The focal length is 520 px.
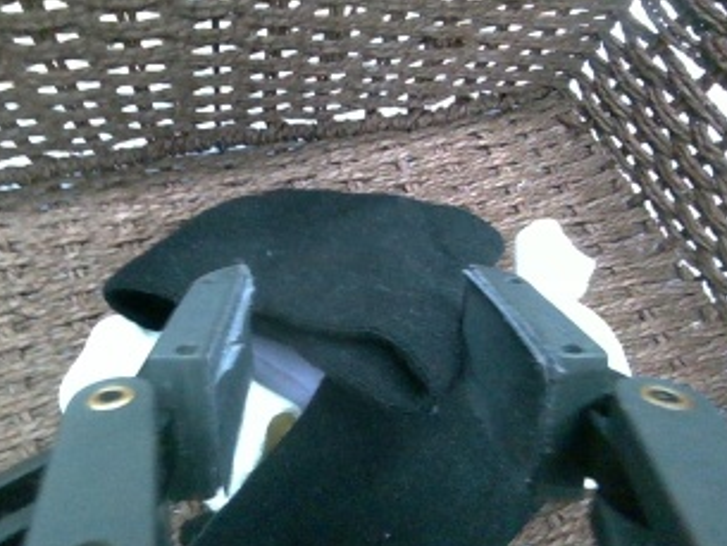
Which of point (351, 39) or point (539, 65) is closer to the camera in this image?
point (351, 39)

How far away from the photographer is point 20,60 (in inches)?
6.34

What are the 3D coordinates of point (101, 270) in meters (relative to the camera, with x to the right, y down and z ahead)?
(-0.107, -0.001, 0.200)

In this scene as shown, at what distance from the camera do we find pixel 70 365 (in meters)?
0.183

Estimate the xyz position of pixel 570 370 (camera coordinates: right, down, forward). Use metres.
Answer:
(0.028, 0.013, 0.073)

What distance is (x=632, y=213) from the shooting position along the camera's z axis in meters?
0.271

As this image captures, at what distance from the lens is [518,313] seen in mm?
87

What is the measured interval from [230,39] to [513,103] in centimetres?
16.6

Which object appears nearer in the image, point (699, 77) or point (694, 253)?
point (699, 77)

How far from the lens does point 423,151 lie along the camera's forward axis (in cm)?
26.0

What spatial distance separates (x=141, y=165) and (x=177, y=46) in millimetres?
64

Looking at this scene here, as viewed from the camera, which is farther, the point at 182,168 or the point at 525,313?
the point at 182,168

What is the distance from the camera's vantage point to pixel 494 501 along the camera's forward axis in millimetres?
130

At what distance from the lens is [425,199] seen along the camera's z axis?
0.818ft

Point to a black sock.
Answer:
(363,284)

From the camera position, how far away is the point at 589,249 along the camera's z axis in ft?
0.844

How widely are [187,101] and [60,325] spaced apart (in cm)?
10.3

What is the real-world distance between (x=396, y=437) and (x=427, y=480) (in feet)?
0.048
